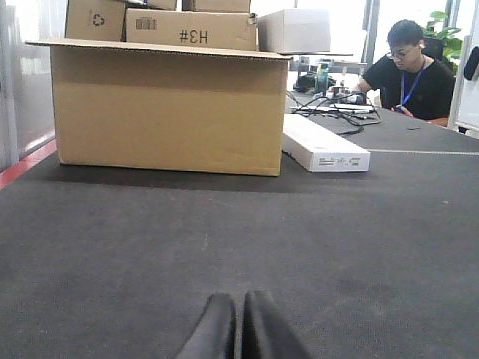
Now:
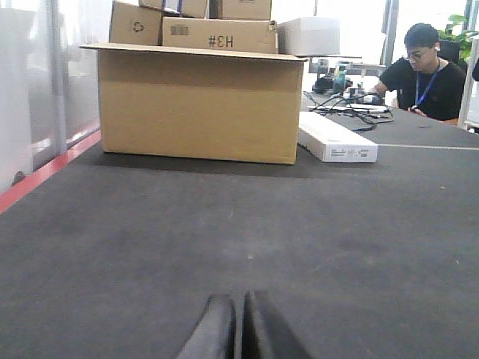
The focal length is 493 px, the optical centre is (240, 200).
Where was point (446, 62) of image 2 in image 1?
[431, 60]
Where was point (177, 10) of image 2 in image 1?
[143, 1]
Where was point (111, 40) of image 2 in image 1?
[67, 35]
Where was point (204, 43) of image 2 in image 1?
[174, 39]
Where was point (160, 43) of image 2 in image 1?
[124, 39]
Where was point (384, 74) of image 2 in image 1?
[367, 72]
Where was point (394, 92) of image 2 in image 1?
[377, 91]
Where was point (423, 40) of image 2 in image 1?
[407, 37]
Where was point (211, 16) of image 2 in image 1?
[183, 8]
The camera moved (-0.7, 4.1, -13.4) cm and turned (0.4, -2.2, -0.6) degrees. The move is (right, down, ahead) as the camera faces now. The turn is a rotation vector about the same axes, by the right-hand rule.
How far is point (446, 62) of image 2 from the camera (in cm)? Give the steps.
Same point in image 1: (431, 60)
Lens distortion: small
Corrected for the turn = (431, 60) rotated by (-0.4, 2.2, 0.6) degrees = (454, 64)
Disparity in x = 454 - 446 = 8 px, too small to triangulate
Depth ≈ 287.1 cm
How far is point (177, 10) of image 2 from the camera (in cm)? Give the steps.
Same point in image 1: (143, 1)
Lens distortion: small
Corrected for the turn = (143, 1) rotated by (-0.4, 2.2, 0.6) degrees = (165, 5)
Disparity in x = 165 - 177 = -12 px
Pixels from centre = 165 - 240 = -75 px
Depth = (focal length * move right - pixels from centre * move ahead) / disparity = (493 * (-0.7) - (-75) * (-13.4)) / (-12) = (-345.1 - 1005) / (-12) = -1350.1 / (-12) = 112.5 cm
